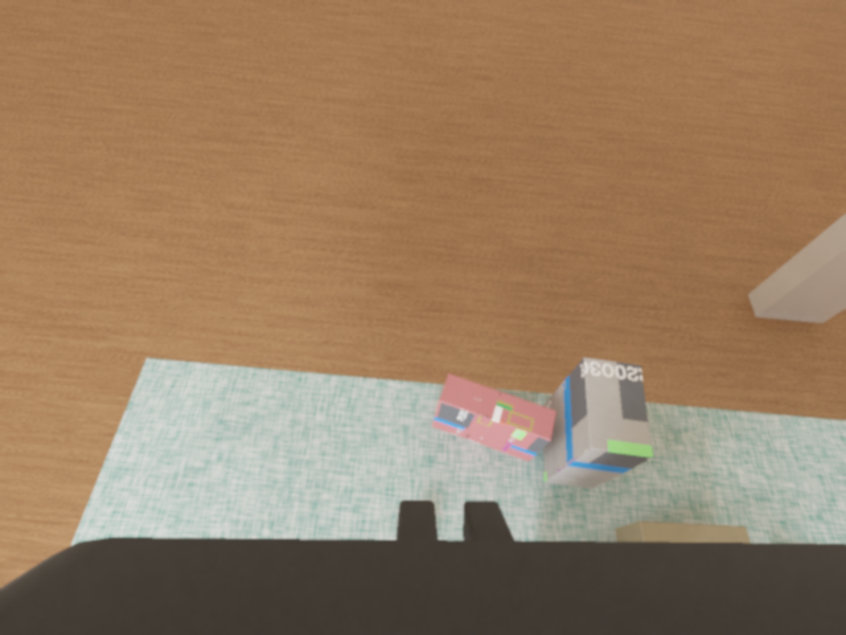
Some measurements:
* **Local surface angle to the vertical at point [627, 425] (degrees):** 90 deg
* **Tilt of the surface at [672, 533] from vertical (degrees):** 90 deg
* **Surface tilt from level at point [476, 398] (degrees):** 0 deg
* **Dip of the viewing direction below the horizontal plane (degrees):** 59 deg
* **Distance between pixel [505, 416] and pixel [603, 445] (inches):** 3.1 in
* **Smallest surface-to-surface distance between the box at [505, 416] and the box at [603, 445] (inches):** 0.3 in
